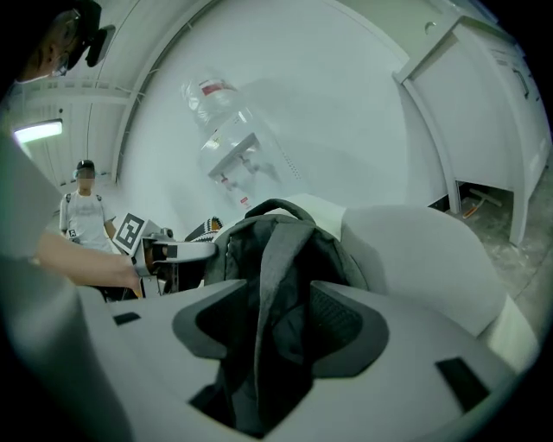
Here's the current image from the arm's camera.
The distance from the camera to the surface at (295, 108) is 55.8 centimetres.
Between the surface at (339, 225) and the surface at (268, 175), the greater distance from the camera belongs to the surface at (268, 175).
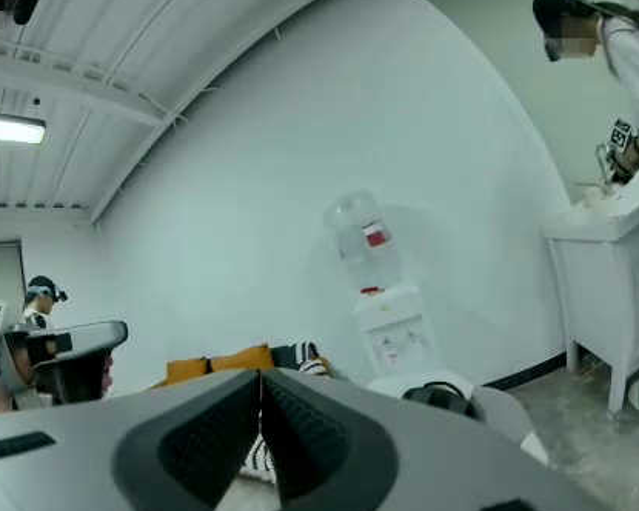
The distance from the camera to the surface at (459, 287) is 118.6 centimetres.
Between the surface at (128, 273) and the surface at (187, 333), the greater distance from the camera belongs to the surface at (128, 273).
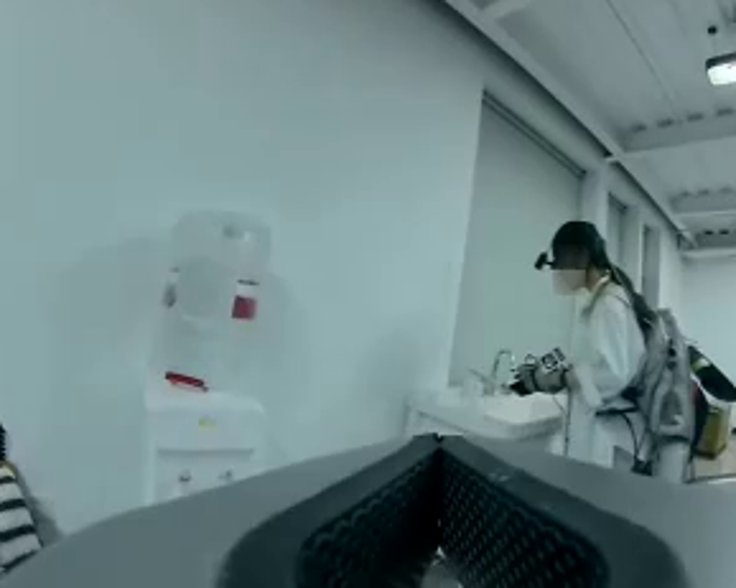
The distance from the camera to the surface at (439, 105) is 174.8 centimetres.
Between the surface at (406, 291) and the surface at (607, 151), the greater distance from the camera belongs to the surface at (607, 151).
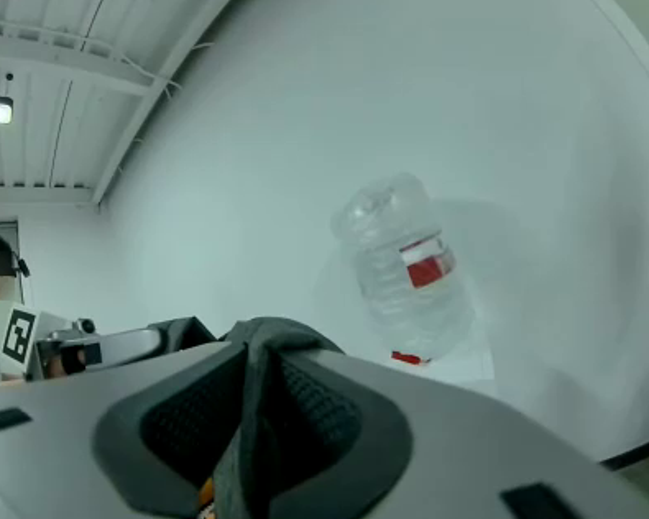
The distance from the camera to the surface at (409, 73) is 73.7 centimetres.
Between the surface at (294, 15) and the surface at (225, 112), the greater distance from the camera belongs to the surface at (225, 112).
